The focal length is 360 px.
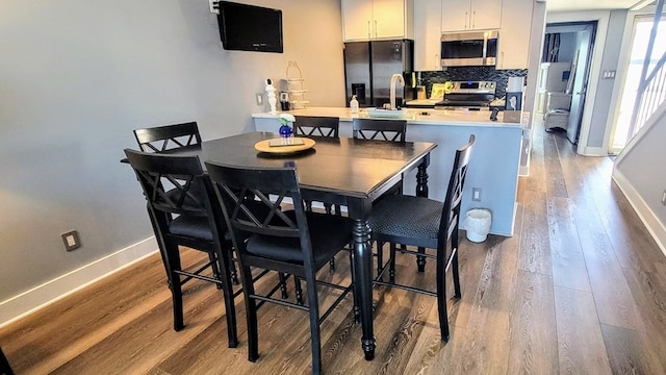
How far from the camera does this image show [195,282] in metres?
2.41

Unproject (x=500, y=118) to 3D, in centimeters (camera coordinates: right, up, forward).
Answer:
(128, 53, 274)

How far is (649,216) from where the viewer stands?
294 centimetres

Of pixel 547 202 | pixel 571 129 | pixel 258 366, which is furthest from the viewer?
pixel 571 129

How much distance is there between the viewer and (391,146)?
7.17 feet

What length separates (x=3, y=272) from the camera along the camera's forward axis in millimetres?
2062

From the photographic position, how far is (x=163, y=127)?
234cm

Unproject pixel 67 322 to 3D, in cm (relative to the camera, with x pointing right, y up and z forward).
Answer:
(-154, -78, 208)

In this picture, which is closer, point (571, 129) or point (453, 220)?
point (453, 220)

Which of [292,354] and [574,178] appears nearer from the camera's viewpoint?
[292,354]

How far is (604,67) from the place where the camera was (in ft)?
16.2

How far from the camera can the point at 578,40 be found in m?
7.42

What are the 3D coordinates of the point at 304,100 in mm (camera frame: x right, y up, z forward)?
(-326, 989, 4082)

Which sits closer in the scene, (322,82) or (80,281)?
(80,281)

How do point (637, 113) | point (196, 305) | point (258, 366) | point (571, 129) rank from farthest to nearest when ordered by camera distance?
point (571, 129)
point (637, 113)
point (196, 305)
point (258, 366)

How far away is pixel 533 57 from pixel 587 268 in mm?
2830

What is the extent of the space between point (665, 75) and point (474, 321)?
3.74 m

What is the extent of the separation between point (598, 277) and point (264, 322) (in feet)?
6.85

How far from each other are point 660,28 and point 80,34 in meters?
6.14

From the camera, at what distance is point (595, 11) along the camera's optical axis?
4844mm

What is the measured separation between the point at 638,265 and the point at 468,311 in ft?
4.46

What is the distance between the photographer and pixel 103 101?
2389 mm

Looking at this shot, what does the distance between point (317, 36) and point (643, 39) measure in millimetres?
4396
